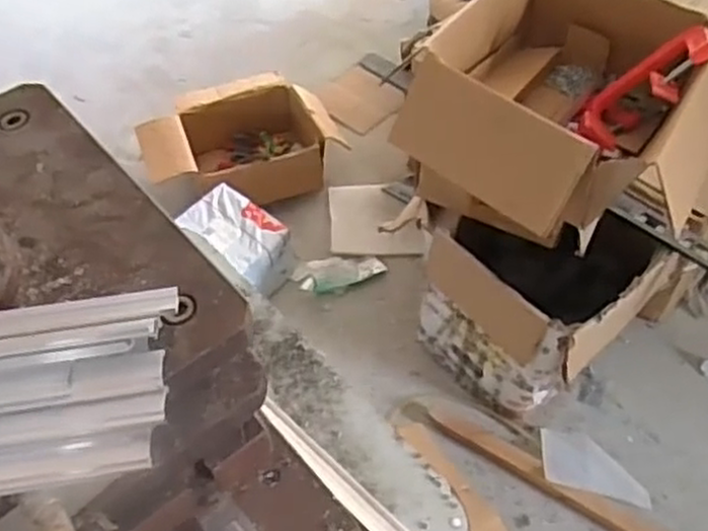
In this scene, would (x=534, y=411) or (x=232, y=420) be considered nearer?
(x=232, y=420)

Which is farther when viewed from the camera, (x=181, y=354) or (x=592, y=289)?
(x=592, y=289)

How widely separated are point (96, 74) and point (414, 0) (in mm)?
1025

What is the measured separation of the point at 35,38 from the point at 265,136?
0.722 metres

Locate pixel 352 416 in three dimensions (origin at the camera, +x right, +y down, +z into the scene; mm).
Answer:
(-1, 120, 605)

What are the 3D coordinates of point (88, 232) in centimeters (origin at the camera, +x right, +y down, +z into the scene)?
(-12.8, -1.6, 36.6)

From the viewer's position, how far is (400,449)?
0.586 metres

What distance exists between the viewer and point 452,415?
1.562 meters

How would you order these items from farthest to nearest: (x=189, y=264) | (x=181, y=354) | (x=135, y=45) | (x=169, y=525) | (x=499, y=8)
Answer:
1. (x=135, y=45)
2. (x=499, y=8)
3. (x=169, y=525)
4. (x=189, y=264)
5. (x=181, y=354)

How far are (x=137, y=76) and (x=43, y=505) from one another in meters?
2.131

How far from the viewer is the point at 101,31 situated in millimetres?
2181

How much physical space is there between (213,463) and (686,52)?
1067 millimetres

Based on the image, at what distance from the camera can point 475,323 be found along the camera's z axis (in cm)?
145.5

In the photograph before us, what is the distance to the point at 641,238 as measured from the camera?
143.5 cm

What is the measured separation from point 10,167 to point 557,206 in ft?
2.732

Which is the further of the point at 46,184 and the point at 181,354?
the point at 46,184

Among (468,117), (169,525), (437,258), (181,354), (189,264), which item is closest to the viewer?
(181,354)

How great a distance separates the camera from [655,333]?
1.671 m

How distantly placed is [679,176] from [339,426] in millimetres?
773

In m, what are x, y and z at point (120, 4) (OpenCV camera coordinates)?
(-0.689, -0.769, 2.226)

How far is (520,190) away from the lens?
3.666ft

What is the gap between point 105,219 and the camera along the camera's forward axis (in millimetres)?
371

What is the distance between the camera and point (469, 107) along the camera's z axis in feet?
3.624
